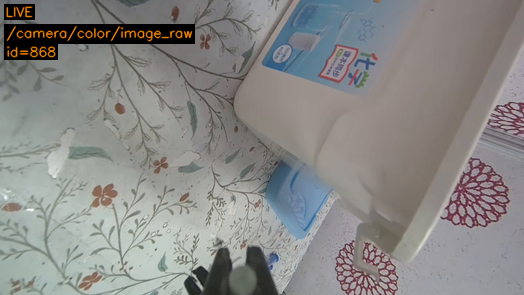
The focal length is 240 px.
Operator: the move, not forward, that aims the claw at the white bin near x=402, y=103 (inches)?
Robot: Right 4.0 inches and up 1.2 inches.
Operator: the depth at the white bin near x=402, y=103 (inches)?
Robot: Approximately 5.9 inches.
